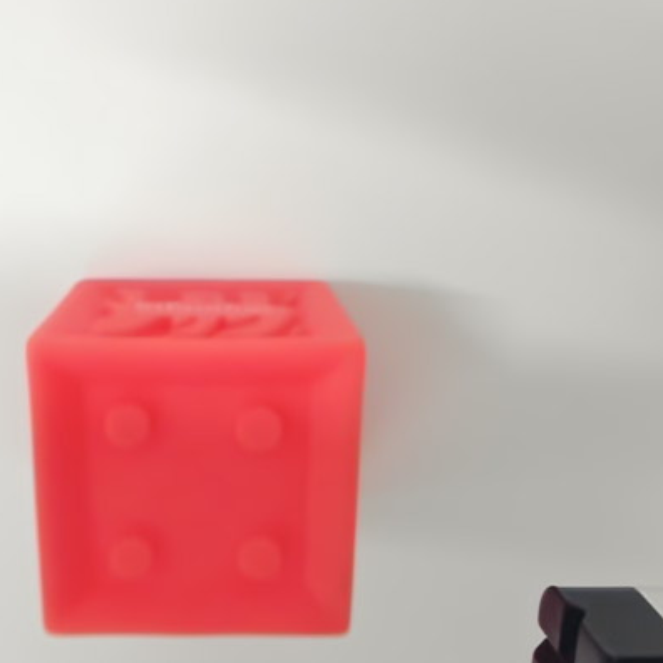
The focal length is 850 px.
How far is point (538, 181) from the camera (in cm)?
17.7
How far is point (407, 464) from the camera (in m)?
0.20
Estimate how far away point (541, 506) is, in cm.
19.8
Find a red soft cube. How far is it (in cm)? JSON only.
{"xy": [198, 402], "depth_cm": 13.8}
